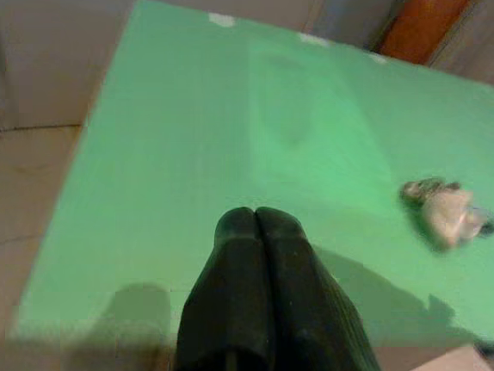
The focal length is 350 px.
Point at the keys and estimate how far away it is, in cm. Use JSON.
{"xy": [447, 214], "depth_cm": 25.3}
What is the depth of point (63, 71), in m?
0.827
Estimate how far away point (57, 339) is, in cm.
15.6
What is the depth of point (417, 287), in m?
0.227
